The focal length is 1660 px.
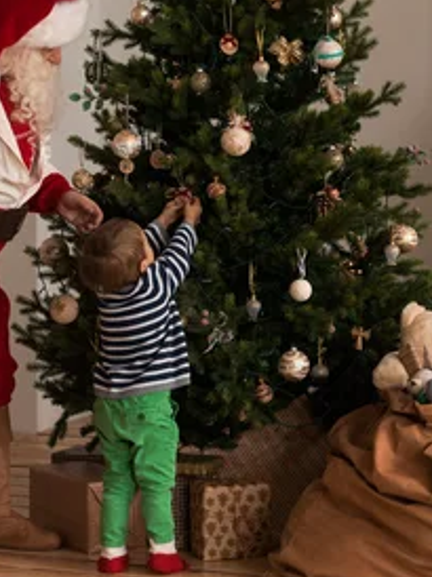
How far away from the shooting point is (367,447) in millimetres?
4015

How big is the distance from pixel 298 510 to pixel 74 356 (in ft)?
2.35

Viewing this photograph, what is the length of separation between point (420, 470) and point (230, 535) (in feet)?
1.83

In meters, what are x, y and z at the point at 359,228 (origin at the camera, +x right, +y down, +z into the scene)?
(0.36, -0.15, 4.16)

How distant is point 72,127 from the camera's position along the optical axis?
606cm

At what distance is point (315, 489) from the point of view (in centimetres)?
407

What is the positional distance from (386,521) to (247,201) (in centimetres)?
86

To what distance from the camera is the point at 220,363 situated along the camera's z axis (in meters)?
4.15

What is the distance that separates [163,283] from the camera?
3.93m

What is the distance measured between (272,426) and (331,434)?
0.76ft

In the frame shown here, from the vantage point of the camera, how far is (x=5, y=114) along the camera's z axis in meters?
3.97

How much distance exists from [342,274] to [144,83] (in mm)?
699

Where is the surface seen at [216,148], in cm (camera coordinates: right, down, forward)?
(0, -35, 410)

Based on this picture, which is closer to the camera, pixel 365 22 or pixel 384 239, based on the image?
pixel 384 239

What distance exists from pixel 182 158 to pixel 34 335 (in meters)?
0.67

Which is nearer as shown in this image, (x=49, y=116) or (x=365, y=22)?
(x=49, y=116)

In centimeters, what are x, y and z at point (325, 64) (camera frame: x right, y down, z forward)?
(27, -56, 410)

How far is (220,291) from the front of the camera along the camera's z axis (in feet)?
13.5

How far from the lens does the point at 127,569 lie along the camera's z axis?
162 inches

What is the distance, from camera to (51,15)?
394 centimetres
